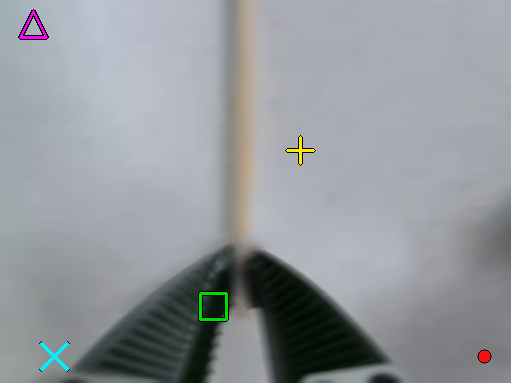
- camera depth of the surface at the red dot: 14 centimeters
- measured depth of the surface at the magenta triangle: 13 centimeters
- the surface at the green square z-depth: 11 centimeters
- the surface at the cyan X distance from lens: 15 centimeters
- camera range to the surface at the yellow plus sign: 13 centimeters
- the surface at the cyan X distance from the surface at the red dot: 17 centimeters
